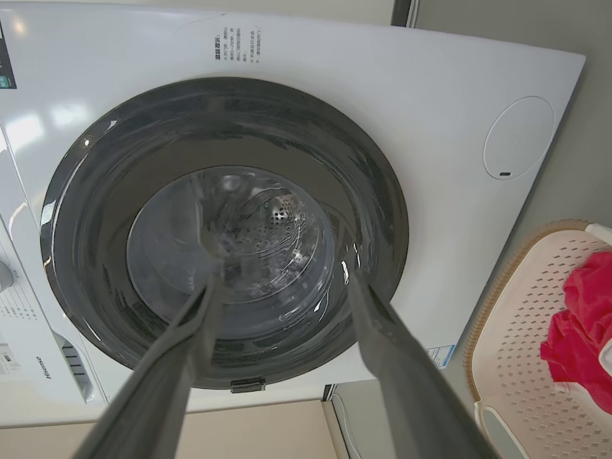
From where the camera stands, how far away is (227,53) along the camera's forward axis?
28.2 centimetres

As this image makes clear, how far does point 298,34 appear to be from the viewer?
0.288 m

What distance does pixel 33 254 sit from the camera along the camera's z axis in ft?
1.029

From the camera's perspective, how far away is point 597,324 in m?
0.284

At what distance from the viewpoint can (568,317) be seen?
0.335 m

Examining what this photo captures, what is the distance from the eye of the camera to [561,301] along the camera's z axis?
1.142ft

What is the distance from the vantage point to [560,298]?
1.137 ft
